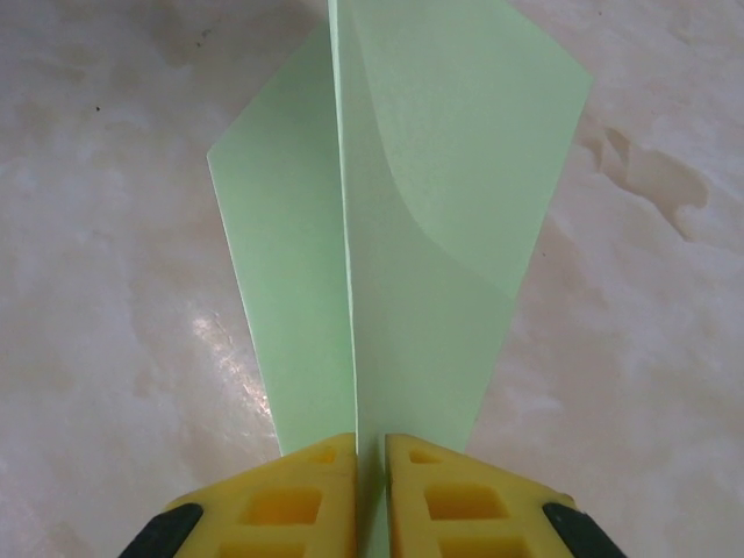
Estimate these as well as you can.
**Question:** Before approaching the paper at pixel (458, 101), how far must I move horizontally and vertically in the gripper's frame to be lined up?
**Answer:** Right by 29 millimeters; up by 61 millimeters

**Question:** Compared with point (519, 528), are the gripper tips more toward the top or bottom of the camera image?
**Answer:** Top

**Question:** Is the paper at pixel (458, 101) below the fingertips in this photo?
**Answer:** No

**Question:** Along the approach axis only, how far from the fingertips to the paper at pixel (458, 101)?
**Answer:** 96 millimeters

